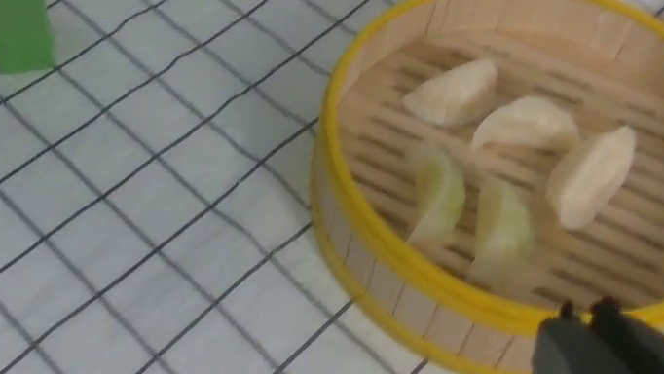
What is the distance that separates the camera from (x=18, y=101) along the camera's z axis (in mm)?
528

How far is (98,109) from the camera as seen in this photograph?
0.529 meters

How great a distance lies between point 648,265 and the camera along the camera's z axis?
1.552 ft

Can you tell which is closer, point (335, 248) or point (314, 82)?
point (335, 248)

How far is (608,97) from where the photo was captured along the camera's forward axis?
542 mm

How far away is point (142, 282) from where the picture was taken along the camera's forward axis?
1.531 feet

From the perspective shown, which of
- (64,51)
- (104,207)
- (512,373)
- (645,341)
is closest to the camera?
(645,341)

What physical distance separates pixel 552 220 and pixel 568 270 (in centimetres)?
3.1

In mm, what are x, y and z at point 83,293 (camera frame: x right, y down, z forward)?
(-132, 57, 459)

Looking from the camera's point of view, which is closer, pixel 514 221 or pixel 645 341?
pixel 645 341

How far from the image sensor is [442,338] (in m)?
0.443

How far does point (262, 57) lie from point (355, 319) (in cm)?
18.8

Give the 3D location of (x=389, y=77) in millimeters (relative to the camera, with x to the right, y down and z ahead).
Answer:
(34, -65, 530)

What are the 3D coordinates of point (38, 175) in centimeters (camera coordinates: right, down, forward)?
(-17.0, -0.6, 50.0)

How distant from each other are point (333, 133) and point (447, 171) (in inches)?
2.73

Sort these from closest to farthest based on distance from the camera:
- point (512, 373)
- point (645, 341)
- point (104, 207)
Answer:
point (645, 341), point (512, 373), point (104, 207)

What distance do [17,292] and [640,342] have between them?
1.338ft

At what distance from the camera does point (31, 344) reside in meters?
0.440

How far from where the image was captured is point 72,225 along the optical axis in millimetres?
483

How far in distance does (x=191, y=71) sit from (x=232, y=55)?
0.097 feet

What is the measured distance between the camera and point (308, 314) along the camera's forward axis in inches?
18.38

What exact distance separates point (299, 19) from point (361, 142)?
0.410ft
